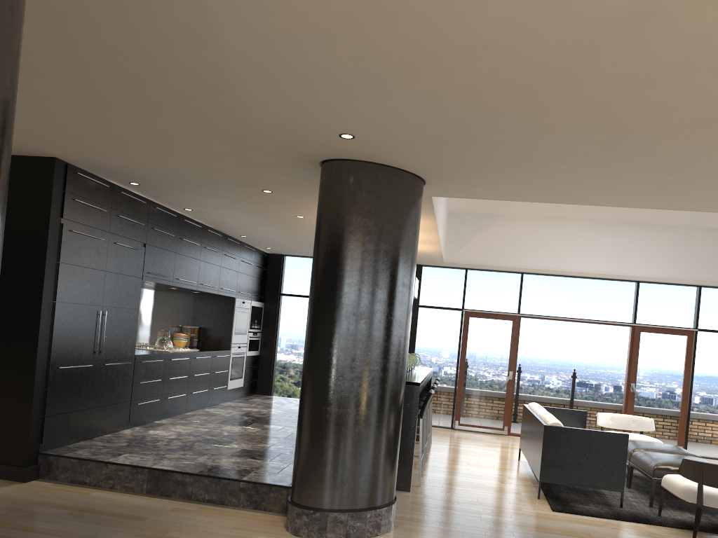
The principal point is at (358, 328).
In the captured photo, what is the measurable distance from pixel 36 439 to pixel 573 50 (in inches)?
196

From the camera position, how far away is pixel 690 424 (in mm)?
9915

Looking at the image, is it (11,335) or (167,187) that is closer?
(11,335)

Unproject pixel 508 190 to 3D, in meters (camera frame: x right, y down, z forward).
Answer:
(1.18, -1.09, 4.89)

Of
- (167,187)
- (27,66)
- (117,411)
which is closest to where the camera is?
(27,66)

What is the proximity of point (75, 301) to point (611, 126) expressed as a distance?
181 inches

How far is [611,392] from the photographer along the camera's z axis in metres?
11.8

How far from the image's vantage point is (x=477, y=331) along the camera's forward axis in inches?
409

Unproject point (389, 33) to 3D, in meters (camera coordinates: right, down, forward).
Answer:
(0.12, -1.20, 2.52)

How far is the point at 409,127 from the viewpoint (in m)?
3.64

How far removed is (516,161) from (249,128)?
1754 mm

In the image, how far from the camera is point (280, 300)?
36.0 ft

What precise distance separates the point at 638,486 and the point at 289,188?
519 cm

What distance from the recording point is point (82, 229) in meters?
5.59

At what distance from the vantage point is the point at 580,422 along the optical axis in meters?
8.05

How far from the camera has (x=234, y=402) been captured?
31.7 ft

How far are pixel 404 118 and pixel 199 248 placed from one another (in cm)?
516

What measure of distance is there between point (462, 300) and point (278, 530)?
22.0ft

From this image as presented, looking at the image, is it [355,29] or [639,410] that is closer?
[355,29]

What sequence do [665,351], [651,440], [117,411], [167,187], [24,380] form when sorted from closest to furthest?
1. [24,380]
2. [167,187]
3. [117,411]
4. [651,440]
5. [665,351]

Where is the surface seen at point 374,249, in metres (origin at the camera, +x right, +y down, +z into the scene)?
(0.11, -0.57, 4.48)

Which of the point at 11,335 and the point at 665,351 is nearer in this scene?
the point at 11,335

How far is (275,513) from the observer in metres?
4.95
